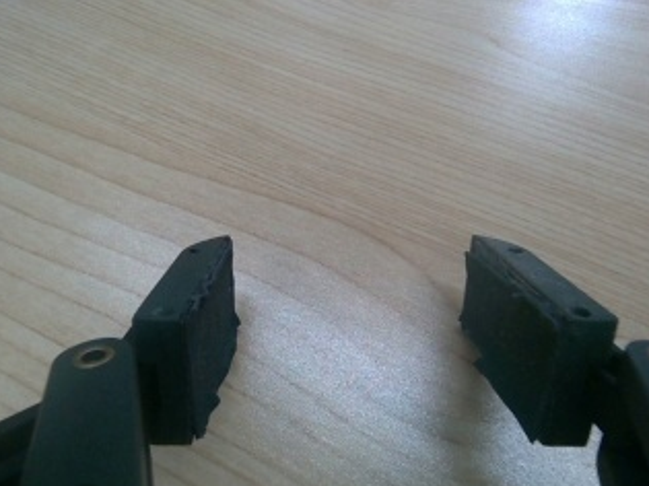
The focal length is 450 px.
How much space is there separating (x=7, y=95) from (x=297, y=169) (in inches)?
4.12

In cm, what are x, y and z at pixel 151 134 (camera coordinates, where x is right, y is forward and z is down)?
(-5.4, 13.9, -3.4)

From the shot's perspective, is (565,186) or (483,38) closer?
(565,186)

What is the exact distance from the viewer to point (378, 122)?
14.2cm

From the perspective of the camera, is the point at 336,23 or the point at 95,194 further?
the point at 336,23

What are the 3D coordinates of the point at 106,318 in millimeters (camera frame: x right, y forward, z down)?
(-53, 108, 18)

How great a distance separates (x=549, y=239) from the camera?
0.395 ft

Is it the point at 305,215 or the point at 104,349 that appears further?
the point at 305,215

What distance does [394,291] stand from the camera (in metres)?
0.112

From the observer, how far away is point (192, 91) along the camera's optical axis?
0.149 meters

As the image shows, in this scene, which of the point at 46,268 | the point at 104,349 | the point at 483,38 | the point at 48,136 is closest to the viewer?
the point at 104,349

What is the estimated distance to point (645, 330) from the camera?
10.8 centimetres

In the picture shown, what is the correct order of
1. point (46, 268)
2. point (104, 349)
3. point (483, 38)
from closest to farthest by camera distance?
point (104, 349), point (46, 268), point (483, 38)

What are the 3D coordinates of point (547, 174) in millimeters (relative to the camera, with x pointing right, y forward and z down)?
(65, 132, -20)

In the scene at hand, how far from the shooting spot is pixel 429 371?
10.2 cm

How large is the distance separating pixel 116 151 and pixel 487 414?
12.5cm

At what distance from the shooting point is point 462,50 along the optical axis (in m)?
0.161

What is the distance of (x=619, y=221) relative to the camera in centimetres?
12.4

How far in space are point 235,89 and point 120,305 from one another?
0.081 metres

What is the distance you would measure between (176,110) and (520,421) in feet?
0.424

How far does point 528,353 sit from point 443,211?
2.31 inches

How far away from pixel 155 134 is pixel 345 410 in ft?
0.329

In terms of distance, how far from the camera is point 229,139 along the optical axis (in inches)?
5.44
